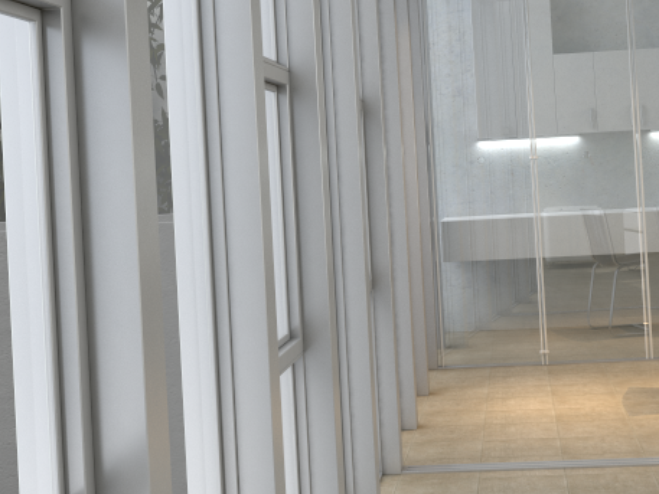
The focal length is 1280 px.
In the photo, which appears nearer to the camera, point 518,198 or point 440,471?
point 440,471

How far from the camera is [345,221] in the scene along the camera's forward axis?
458 centimetres

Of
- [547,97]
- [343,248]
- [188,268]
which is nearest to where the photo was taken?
[188,268]

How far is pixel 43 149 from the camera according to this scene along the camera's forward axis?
1807 millimetres

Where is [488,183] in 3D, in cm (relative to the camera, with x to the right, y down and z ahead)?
(101, -40, 813)

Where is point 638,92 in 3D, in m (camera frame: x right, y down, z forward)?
(1.96, -0.98, 7.99)

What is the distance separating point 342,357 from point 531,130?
3.83 metres

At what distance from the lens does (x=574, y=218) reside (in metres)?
8.07

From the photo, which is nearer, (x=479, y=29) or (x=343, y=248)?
(x=343, y=248)

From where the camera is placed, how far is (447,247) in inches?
324

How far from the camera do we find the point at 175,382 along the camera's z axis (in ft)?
8.07

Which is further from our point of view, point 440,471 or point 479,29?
point 479,29

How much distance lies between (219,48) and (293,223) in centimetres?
97

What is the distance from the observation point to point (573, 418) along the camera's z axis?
254 inches

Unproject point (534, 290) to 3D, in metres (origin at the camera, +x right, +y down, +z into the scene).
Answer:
(1.30, 0.27, 8.12)

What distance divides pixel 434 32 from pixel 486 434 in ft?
9.78

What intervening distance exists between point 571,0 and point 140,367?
21.7 ft

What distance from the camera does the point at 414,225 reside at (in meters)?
7.29

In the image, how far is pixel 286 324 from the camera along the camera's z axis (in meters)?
3.63

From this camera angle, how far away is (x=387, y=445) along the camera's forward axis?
5.54 m

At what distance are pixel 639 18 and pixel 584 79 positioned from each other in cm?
53

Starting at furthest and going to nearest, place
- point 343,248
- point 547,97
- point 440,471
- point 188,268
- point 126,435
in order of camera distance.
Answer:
point 547,97 > point 440,471 > point 343,248 > point 188,268 > point 126,435

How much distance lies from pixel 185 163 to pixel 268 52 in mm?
1027
